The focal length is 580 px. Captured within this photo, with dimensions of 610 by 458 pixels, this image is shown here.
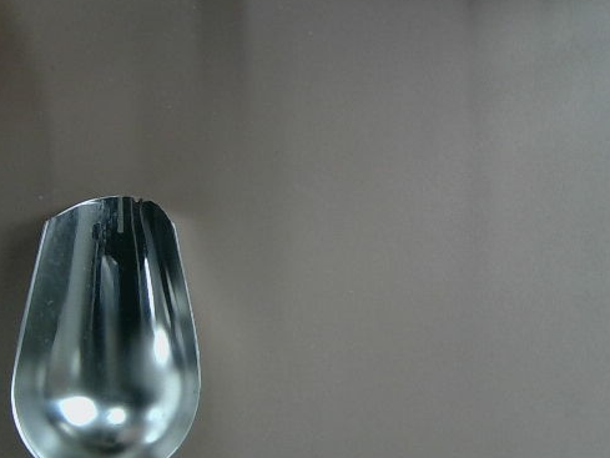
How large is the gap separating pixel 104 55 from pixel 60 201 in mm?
85

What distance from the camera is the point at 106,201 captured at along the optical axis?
1.043 feet

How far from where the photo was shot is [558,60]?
0.321 meters

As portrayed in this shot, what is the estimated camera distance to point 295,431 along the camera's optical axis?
346 millimetres

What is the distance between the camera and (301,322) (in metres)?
0.338

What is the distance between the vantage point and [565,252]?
0.335 metres

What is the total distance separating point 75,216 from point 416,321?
0.200 meters

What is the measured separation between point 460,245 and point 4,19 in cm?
28.5

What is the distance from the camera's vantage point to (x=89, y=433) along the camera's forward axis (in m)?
0.307

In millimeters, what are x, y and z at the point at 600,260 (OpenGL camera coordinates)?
(173, -18, -336)

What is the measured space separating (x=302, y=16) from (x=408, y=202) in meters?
0.120

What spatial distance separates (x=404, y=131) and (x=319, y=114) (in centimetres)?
4.9

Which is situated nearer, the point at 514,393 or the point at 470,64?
the point at 470,64

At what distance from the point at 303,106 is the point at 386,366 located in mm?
159

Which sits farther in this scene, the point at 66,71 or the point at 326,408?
the point at 326,408

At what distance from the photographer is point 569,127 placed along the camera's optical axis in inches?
12.82

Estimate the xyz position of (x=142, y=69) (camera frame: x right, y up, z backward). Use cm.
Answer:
(-9.0, 8.9, -31.9)

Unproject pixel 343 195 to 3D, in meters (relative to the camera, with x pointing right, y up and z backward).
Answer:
(0.022, 0.019, -0.329)

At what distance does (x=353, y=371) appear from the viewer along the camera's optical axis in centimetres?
34.2

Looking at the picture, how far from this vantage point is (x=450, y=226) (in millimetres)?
332

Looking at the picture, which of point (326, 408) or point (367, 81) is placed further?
point (326, 408)
